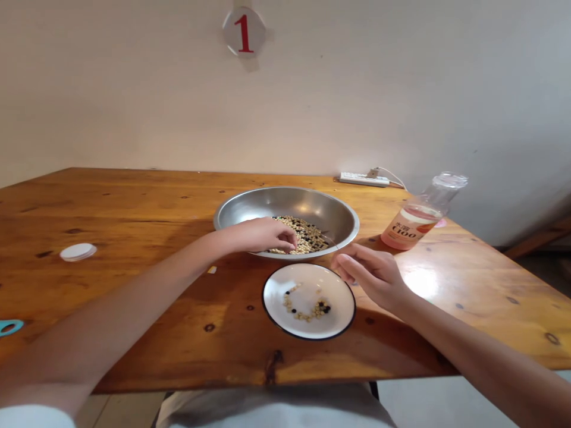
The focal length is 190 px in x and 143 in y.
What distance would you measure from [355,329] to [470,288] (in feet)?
0.753

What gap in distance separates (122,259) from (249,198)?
256 millimetres

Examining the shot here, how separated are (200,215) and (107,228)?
0.174 m

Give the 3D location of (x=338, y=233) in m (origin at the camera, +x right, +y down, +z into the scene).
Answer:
(0.107, 0.051, 0.374)

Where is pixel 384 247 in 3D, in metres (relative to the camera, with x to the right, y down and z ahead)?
(0.203, 0.090, 0.382)

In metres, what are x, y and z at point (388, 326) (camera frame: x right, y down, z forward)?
(0.134, 0.194, 0.242)

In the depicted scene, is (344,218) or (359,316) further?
(344,218)

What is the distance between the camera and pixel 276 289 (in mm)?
254

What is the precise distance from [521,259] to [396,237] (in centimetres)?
158.0

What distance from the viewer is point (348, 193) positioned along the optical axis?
0.598 meters

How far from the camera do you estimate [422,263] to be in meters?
0.348

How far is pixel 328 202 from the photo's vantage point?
0.369 meters

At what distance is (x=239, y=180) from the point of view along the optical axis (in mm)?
629

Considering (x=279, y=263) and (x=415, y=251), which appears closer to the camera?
(x=279, y=263)

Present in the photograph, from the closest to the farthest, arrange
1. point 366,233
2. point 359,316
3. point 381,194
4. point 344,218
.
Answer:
point 359,316 < point 344,218 < point 366,233 < point 381,194

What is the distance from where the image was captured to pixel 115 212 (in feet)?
1.387

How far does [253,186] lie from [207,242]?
0.432 metres

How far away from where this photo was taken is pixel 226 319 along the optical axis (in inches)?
9.28

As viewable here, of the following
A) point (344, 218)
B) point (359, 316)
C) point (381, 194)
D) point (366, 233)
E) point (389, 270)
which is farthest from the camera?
point (381, 194)

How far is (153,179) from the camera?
23.57 inches

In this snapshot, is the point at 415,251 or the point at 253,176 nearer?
the point at 415,251

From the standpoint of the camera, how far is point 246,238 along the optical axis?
22.7 cm

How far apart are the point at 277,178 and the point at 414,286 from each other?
0.544m
